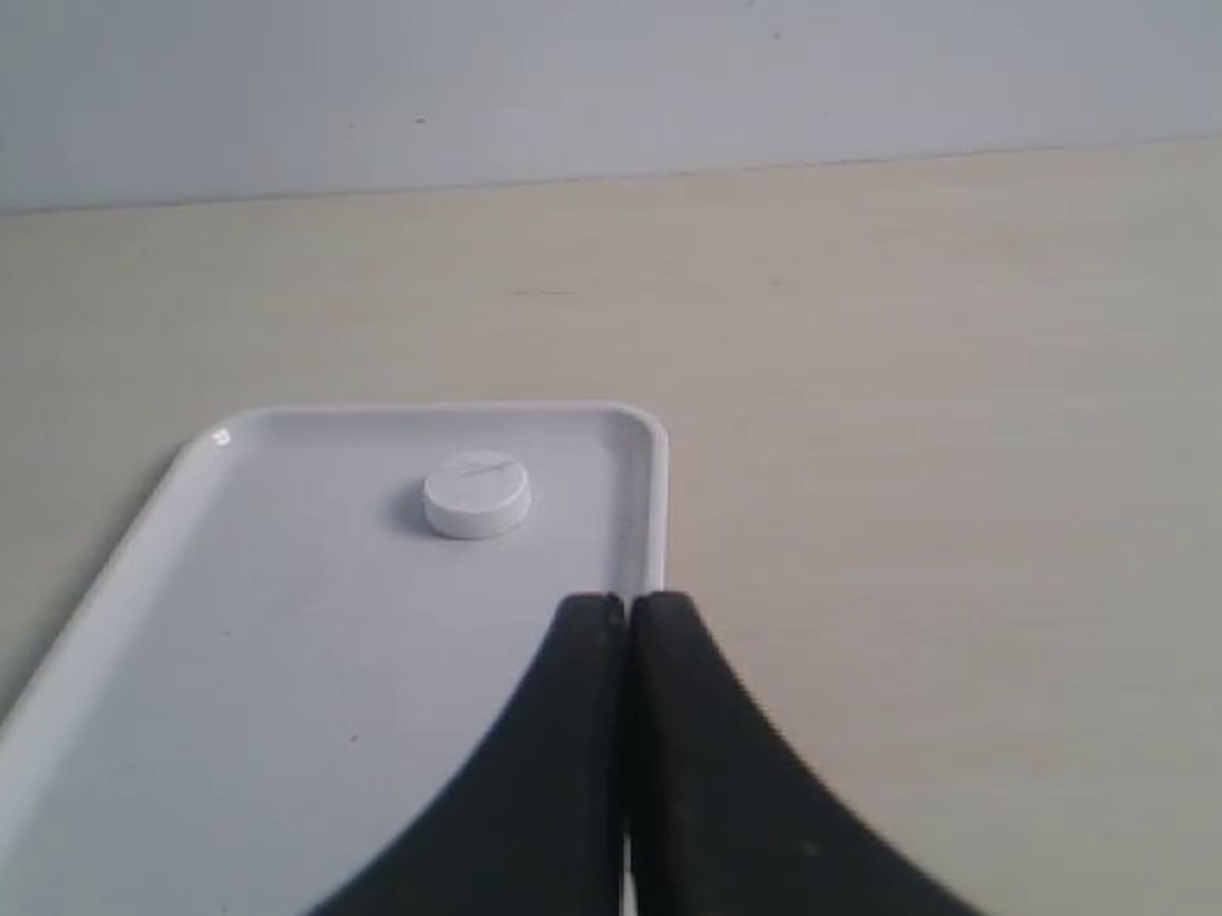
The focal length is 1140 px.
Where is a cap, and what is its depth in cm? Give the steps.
Position in the image: (476, 492)
Edges: (423, 495), (529, 495)
Size in the image = 529 - 423 = 106 px
Real size ≈ 3.9 cm
Depth = focal length · real size / size in the image = 1140 · 3.9 / 106 = 41.9 cm
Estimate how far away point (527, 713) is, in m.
0.09
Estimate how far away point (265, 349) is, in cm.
55.0
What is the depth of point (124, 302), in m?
0.60
